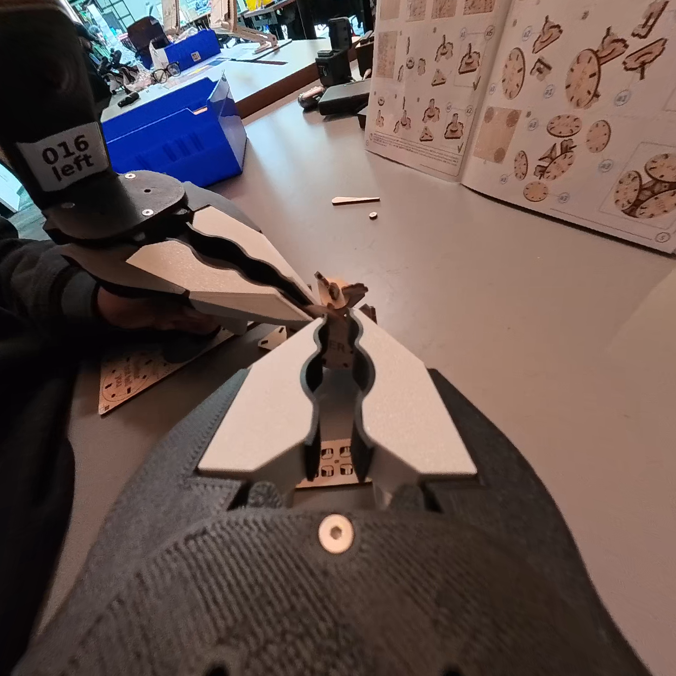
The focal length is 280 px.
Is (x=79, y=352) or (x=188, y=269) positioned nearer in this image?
(x=188, y=269)

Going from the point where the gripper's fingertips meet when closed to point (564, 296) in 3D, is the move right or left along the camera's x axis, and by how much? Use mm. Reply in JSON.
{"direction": "right", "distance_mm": 153}

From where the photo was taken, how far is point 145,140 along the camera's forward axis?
417 mm

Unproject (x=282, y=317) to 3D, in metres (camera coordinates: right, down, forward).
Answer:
(-0.030, -0.011, 0.152)

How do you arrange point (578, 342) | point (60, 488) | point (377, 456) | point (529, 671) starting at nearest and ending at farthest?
point (529, 671) → point (377, 456) → point (578, 342) → point (60, 488)

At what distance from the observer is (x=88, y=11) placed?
3519mm

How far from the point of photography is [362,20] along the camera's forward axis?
8.183 feet

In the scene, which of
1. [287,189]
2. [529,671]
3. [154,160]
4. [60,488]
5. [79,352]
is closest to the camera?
[529,671]

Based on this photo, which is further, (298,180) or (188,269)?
(298,180)

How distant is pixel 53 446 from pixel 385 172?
429 millimetres

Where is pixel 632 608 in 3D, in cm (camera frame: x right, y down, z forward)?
(11.4, 10.4, 10.9)

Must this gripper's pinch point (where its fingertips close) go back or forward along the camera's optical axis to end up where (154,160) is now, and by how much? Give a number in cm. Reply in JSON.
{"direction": "forward", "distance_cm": 28.8}

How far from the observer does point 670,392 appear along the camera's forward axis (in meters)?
0.145

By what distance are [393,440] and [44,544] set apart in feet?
0.836

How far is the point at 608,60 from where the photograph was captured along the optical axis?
0.582 feet

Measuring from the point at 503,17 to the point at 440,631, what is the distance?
1.175ft

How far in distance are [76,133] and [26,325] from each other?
0.198 metres

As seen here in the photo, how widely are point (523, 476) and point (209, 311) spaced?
0.149m

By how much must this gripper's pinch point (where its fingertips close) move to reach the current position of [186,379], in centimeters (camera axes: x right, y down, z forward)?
(-13.1, 5.0, 9.2)

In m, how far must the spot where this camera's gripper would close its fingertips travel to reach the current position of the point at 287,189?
0.324

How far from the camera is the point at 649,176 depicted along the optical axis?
0.180 metres

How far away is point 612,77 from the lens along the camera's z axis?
178mm

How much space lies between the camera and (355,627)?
0.132 feet

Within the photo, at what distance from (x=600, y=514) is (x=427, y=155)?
341 mm

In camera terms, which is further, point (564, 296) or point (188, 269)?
point (564, 296)

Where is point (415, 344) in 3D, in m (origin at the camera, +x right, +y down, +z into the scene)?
(0.055, 0.005, 0.203)

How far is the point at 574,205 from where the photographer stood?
0.217 m
